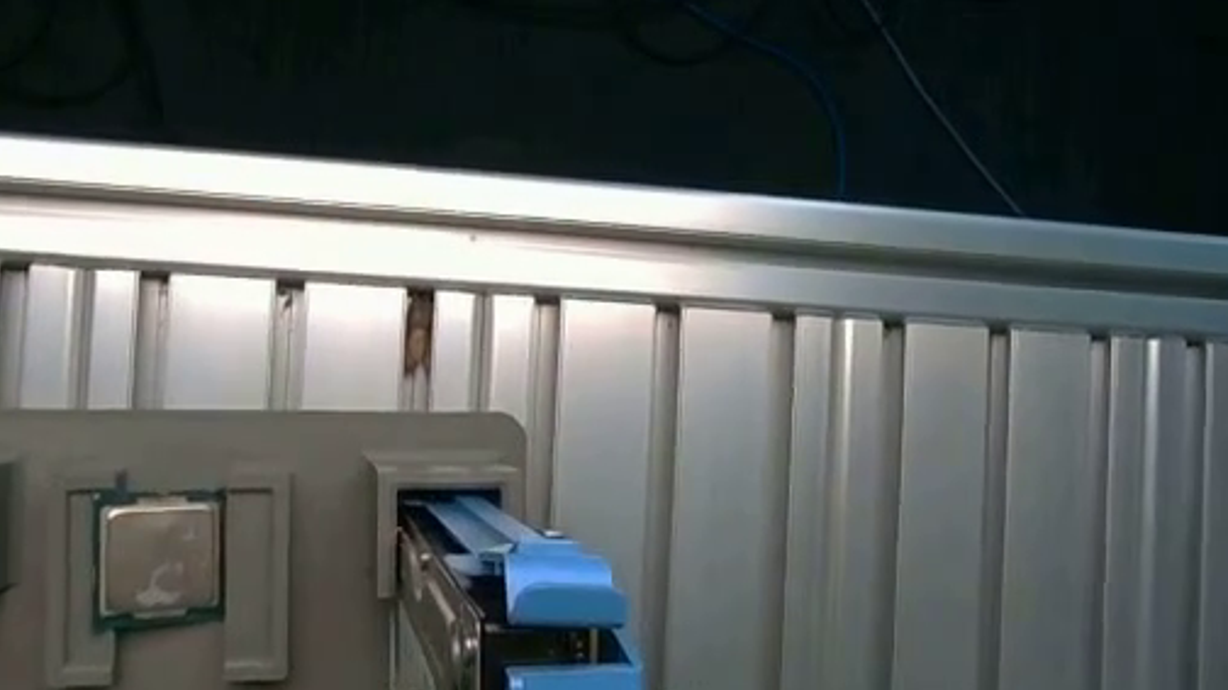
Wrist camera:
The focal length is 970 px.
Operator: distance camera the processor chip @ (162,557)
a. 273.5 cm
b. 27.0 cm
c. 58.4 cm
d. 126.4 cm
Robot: b
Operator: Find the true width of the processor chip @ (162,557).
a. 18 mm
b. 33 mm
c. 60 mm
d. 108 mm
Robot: b
